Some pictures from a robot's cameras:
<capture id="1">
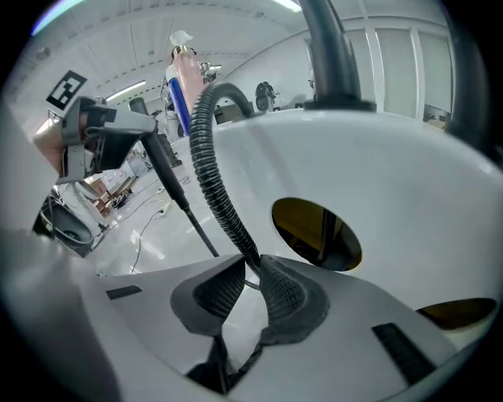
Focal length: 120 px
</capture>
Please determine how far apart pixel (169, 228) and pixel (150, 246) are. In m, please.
Approximately 0.220 m.
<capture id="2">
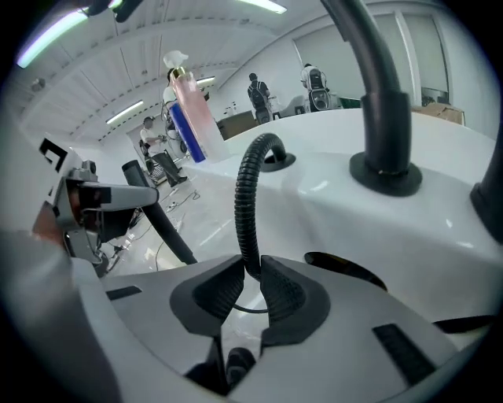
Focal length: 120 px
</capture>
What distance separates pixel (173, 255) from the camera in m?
I'd say 0.877 m.
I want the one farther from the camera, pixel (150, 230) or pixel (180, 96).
I'd go with pixel (150, 230).
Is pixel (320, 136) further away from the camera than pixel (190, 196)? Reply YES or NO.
NO
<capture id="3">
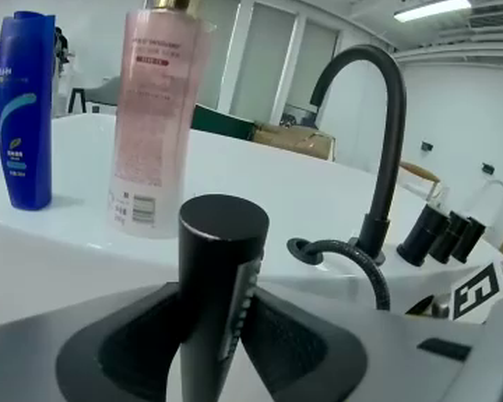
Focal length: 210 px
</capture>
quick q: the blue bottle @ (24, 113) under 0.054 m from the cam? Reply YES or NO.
NO
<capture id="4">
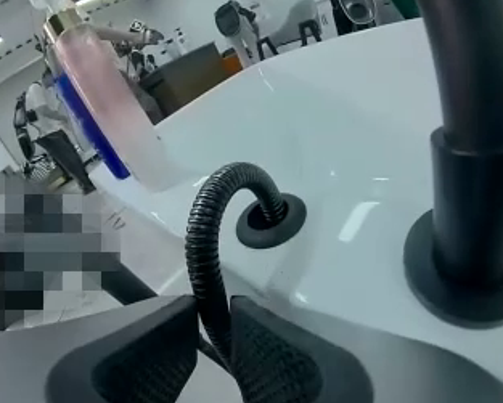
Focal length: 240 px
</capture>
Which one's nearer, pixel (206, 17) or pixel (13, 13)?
It's pixel (13, 13).
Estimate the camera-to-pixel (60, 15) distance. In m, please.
Roughly 0.146 m from the viewpoint.
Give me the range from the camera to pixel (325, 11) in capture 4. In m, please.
2.382 m, roughly.
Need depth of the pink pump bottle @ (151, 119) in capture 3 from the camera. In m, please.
Depth: 0.132 m.
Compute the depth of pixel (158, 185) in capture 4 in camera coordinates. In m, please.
About 0.259 m.
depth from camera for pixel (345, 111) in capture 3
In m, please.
About 3.668 m from the camera.
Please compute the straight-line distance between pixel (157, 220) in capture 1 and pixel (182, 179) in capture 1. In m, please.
Close to 0.927 m.
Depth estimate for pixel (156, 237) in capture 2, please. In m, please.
I'd say 1.175 m.
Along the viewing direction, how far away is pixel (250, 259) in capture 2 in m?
Somewhere near 0.098 m.
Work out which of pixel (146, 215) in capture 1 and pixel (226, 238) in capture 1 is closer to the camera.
Pixel (226, 238) in capture 1 sits closer.
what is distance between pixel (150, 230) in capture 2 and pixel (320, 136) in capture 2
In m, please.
The distance is about 2.166 m.
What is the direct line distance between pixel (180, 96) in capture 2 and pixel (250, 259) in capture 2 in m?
I get 0.305 m.
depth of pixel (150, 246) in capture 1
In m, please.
About 0.758 m.
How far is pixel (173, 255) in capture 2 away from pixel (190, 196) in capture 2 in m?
The distance is about 1.075 m.
